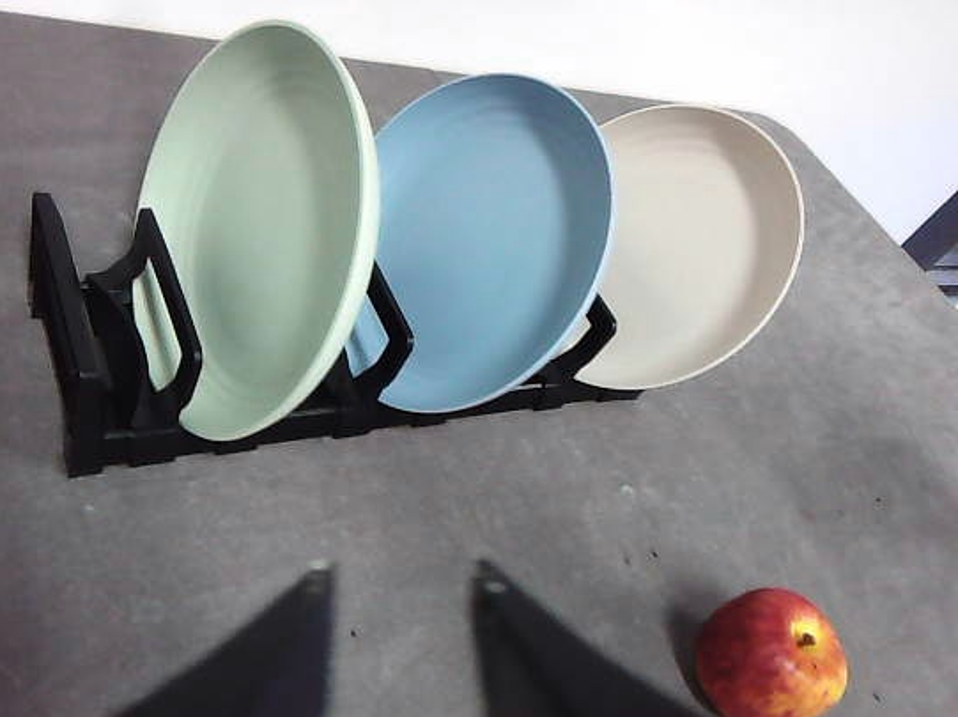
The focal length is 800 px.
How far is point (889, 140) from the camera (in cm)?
112.2
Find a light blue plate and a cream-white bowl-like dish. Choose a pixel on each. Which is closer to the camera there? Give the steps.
Light blue plate: at (489, 239), depth ≈ 47.1 cm
Cream-white bowl-like dish: at (696, 216), depth ≈ 54.6 cm
Comparison: 47.1 < 54.6
Answer: light blue plate
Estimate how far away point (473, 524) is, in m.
0.474
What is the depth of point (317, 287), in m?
0.371
